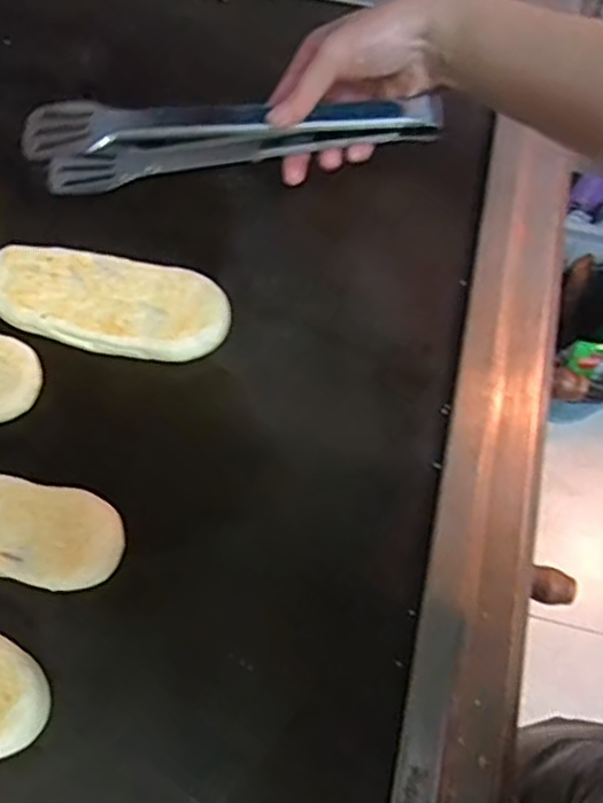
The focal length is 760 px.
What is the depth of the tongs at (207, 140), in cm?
52.7
